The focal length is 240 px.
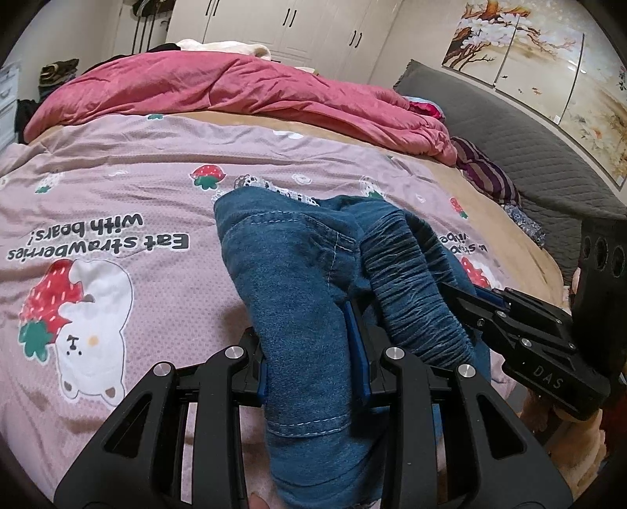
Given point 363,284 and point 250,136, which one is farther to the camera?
point 250,136

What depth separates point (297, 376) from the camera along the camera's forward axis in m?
0.076

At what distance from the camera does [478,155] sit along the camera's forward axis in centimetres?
108.9

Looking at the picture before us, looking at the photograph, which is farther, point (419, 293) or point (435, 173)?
point (435, 173)

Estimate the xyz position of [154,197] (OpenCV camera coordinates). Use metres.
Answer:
(-0.202, -0.067, 0.256)

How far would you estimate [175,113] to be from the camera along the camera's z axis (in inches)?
20.06

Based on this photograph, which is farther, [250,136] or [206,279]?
[250,136]

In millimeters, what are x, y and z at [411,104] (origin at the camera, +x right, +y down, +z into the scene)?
(686, -1015, 1362)

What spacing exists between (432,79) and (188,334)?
2.267 m

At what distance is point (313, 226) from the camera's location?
0.121m

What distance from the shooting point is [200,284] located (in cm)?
21.2

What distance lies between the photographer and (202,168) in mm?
335

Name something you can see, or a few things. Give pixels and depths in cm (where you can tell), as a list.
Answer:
- crumpled red quilt [235, 90]: 58.5 cm
- pink strawberry-print sheet [118, 188]: 24.2 cm
- elastic waistband [415, 274]: 12.6 cm
- grey headboard [510, 129]

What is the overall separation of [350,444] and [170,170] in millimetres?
382

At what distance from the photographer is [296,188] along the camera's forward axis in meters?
0.373

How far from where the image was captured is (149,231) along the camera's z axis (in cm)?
22.6

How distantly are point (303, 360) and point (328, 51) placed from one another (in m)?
2.956

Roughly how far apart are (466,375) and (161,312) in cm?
21.9
